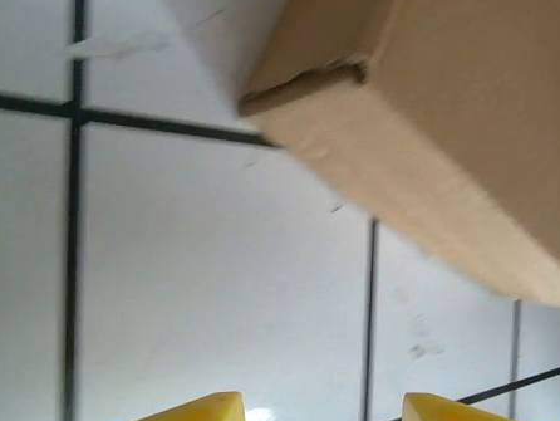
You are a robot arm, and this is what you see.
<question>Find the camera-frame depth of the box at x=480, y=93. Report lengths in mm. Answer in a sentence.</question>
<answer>The camera is separated from the box at x=480, y=93 by 132 mm.</answer>
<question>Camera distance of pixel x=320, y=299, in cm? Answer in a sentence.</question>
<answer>The estimated depth of pixel x=320, y=299 from the camera is 16.3 cm.</answer>
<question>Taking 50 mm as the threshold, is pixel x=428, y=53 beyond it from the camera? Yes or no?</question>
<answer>yes</answer>
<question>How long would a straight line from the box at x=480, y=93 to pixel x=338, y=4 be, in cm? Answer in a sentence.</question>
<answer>Going straight from the box at x=480, y=93 to pixel x=338, y=4 covers 4.5 cm.</answer>
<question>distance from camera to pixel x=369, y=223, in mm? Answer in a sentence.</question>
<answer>The camera sees pixel x=369, y=223 at a depth of 176 mm.</answer>
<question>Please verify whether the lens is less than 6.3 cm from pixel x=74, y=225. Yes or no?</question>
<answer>no</answer>
